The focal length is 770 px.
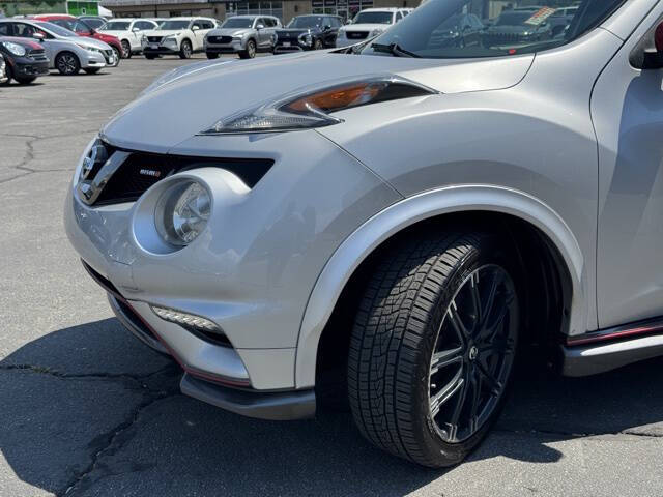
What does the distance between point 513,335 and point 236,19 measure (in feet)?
99.7

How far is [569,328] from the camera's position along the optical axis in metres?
2.69

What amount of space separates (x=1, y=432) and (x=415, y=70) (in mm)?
2057

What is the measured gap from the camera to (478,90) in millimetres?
2455

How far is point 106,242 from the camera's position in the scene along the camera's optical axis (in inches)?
97.7

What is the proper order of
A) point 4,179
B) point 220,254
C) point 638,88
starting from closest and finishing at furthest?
point 220,254, point 638,88, point 4,179

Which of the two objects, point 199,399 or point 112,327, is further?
point 112,327

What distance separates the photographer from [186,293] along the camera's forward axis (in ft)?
7.48

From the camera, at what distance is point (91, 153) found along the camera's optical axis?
114 inches

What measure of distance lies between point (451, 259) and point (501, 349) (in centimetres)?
54

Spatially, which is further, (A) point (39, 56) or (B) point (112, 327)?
(A) point (39, 56)

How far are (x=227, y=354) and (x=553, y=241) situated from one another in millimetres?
1108

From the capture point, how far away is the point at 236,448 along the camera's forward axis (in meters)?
2.83

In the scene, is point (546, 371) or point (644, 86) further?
point (546, 371)

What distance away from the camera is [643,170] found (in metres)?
2.60

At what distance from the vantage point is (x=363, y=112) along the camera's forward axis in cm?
233

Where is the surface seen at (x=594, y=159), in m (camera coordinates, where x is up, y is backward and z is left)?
(0.29, -2.51, -0.86)

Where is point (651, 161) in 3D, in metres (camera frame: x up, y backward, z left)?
(0.30, -2.61, -1.08)

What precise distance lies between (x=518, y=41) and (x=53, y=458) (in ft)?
7.55

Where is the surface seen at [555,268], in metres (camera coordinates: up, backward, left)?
(-0.07, -2.63, -0.76)

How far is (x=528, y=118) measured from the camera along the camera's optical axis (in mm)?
2443

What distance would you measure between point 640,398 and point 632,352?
21.7 inches

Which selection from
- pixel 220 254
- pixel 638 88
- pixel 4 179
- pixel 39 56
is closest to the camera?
pixel 220 254
